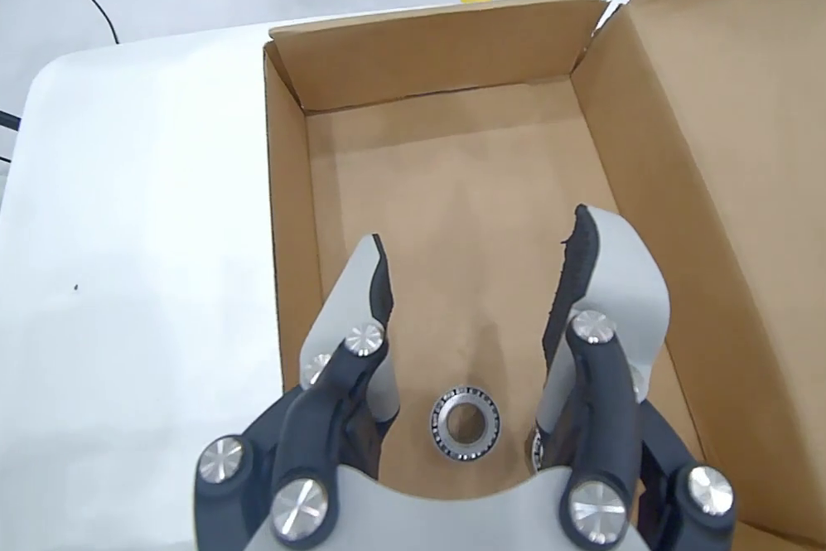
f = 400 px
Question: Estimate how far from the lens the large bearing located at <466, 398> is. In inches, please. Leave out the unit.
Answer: 8

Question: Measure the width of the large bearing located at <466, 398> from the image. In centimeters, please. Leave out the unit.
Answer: 4

